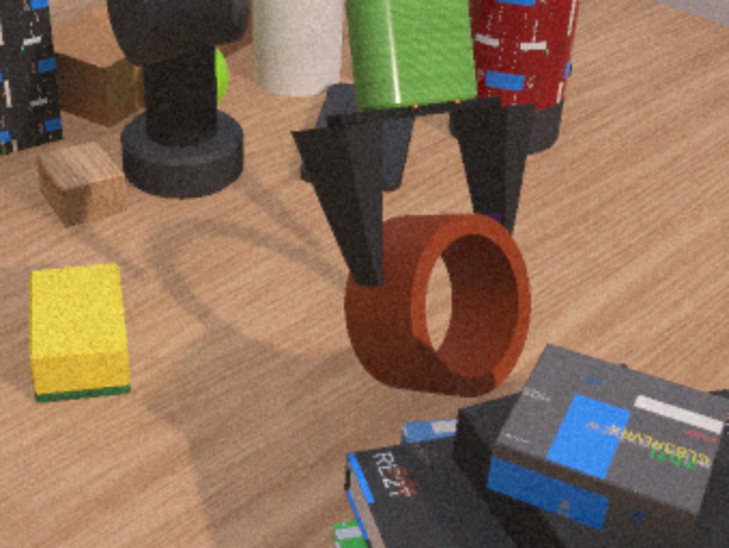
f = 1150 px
range to the spot at (336, 228):
0.59 m
farther from viewpoint the spot at (136, 61) vs the spot at (366, 310):
The spot at (136, 61)
the spot at (31, 112) range from camera:
0.87 m
the spot at (151, 278) camera range:
0.76 m
